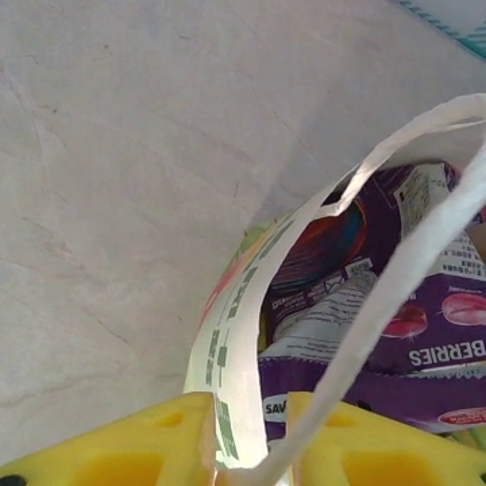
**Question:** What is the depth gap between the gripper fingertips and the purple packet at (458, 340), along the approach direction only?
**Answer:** The approach-axis offset between the TCP and the purple packet at (458, 340) is 6.7 cm.

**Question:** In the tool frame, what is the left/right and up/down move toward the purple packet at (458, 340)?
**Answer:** To line the gripper up with the purple packet at (458, 340) in its own frame, it should move 6.7 cm right and 3.6 cm down.

